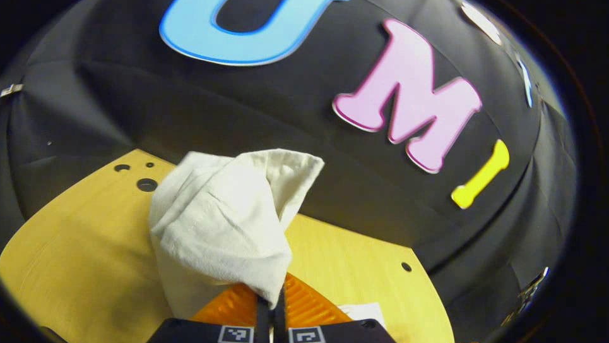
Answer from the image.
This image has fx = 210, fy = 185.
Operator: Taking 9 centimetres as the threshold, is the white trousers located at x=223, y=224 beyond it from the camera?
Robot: Yes.
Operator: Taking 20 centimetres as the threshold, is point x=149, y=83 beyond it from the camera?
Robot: Yes.
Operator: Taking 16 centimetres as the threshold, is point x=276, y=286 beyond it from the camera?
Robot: No.
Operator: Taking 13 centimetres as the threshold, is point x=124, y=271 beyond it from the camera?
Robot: Yes.
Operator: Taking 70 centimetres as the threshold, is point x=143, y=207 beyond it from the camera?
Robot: No.
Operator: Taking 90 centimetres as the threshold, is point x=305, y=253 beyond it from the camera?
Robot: No.
